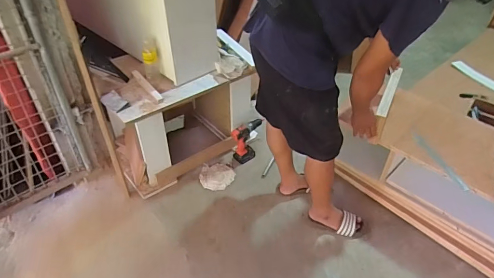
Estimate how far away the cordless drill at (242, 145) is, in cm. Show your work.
Opposite edges: (251, 120), (241, 164)
True size ≈ 24.2 cm
Size in the image = sqrt((251 - 241)^2 + (164 - 120)^2) = 45 px
Focal length ≈ 350 px
Distance = focal length * true size / size in the image = 350 * 24.2 / 45 = 188.2 cm
